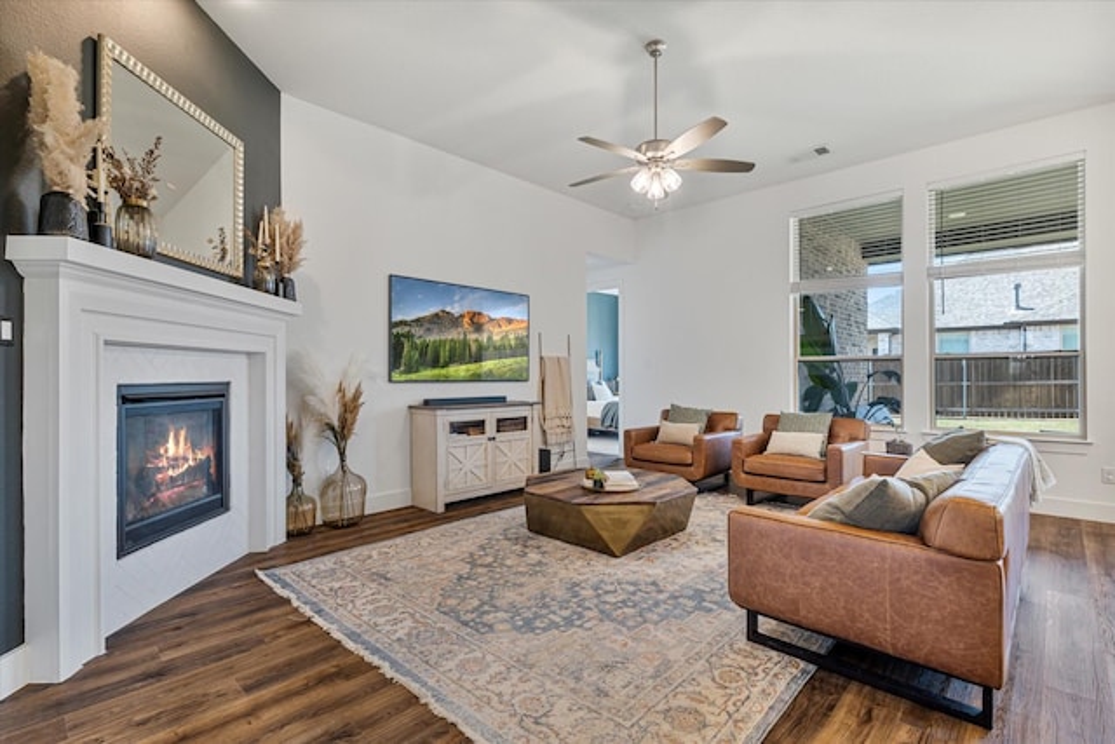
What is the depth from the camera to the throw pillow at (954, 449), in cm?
307.9
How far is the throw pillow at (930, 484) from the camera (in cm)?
209.9
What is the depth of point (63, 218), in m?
2.104
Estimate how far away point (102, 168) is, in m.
2.391
